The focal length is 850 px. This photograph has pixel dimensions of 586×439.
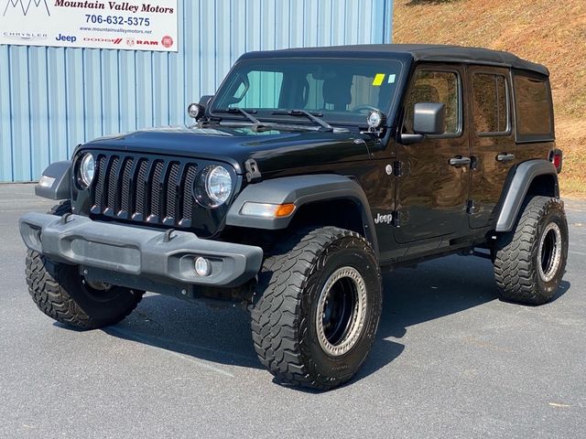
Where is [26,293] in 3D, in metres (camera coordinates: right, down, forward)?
(-2.19, 0.61, 7.01)

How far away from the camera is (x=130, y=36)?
49.8 ft

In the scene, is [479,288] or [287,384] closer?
[287,384]

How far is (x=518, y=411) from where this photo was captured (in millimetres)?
4602

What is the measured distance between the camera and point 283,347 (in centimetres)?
457

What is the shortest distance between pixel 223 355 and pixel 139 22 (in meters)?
11.0

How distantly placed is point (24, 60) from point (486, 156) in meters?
10.1

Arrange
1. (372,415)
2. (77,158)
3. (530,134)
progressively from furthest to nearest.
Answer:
1. (530,134)
2. (77,158)
3. (372,415)

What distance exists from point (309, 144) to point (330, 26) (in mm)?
12163

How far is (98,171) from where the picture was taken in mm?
5148

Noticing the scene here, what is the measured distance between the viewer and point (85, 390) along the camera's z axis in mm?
4727

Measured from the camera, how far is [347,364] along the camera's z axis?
491 centimetres

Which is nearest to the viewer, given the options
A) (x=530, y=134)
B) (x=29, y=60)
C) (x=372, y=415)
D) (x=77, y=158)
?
(x=372, y=415)

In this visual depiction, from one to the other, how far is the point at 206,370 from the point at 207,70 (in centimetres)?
1147

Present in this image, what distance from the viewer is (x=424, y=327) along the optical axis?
629cm

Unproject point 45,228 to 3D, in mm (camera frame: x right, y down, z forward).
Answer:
(-1458, 51, 5023)

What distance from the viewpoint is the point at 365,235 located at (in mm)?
5281

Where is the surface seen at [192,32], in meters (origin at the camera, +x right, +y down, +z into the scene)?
(-1.84, -3.43, 15.65)

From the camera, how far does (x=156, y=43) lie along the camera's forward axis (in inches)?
605

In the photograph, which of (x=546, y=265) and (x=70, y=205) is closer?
(x=70, y=205)

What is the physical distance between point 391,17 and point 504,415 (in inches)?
556

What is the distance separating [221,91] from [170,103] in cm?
943

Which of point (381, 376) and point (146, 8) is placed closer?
point (381, 376)
